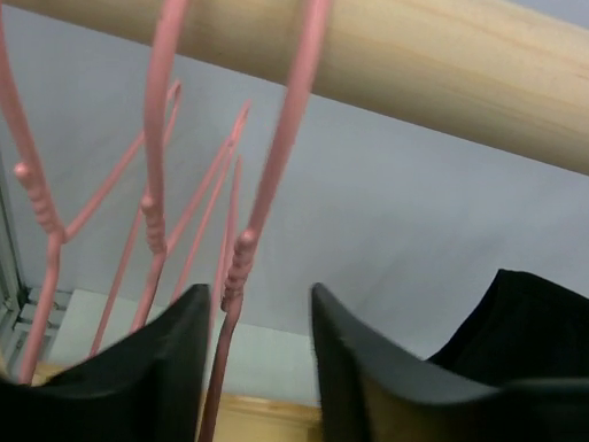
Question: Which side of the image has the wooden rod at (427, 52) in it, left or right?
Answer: Right.

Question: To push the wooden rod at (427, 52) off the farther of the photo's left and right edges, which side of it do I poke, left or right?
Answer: Right.

